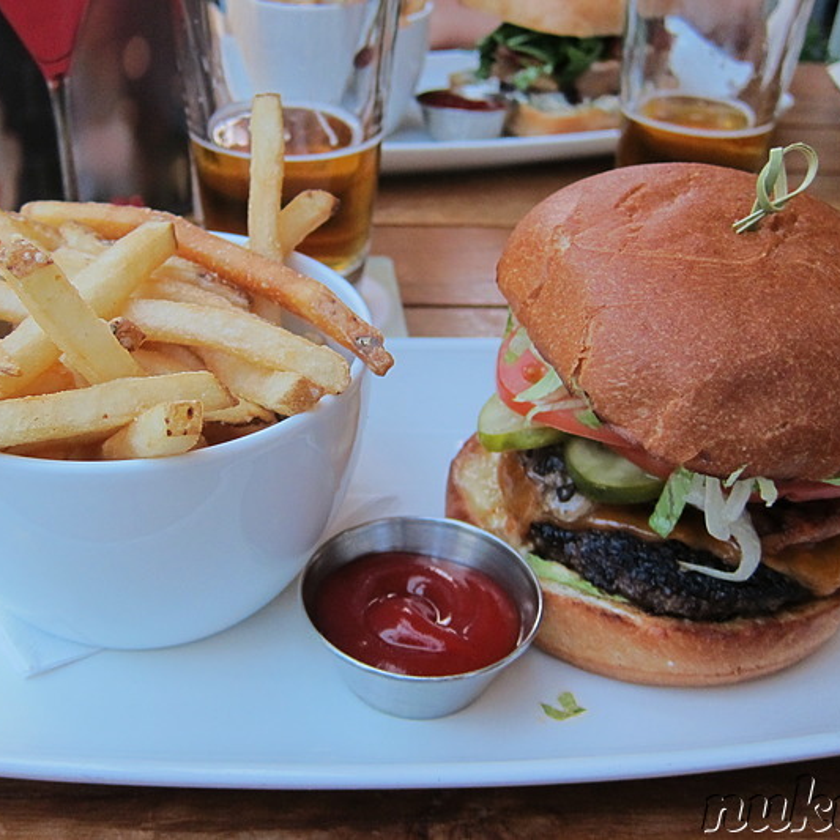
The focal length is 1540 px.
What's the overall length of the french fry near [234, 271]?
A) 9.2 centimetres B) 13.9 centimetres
A) 9.2 centimetres
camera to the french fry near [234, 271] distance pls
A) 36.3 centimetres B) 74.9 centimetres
A) 36.3 centimetres
